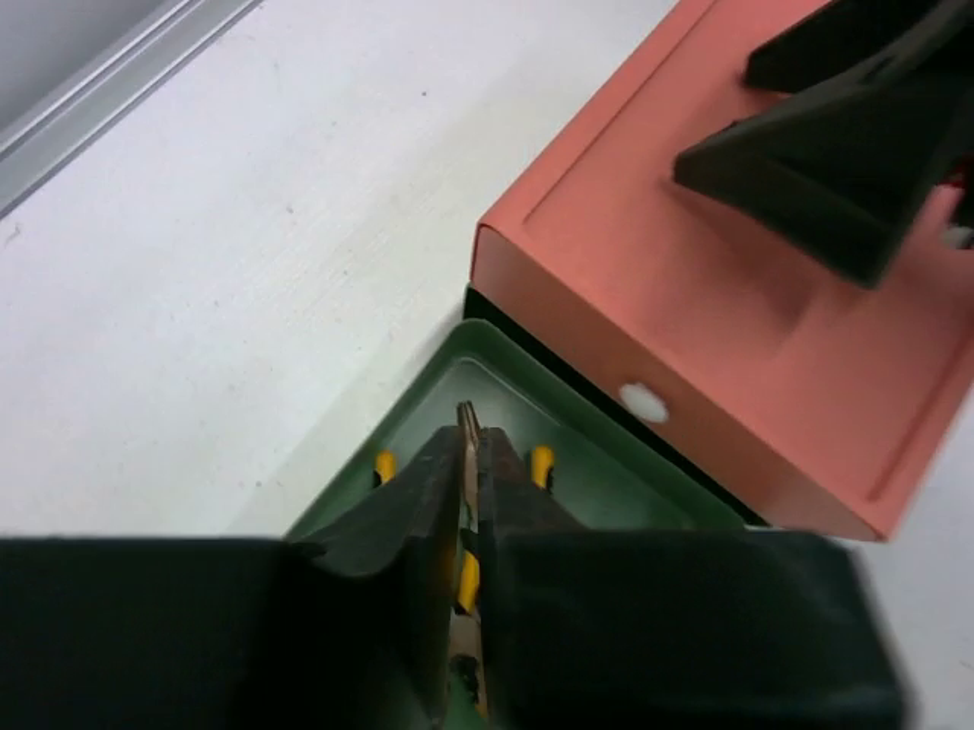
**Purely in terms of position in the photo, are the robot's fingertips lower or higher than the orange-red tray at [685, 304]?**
lower

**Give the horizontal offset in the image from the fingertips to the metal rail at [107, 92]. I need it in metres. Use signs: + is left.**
0.226

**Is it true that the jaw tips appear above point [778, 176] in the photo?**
no

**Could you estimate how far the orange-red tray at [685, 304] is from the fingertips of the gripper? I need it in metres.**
0.110

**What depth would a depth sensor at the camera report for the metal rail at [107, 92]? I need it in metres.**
0.356

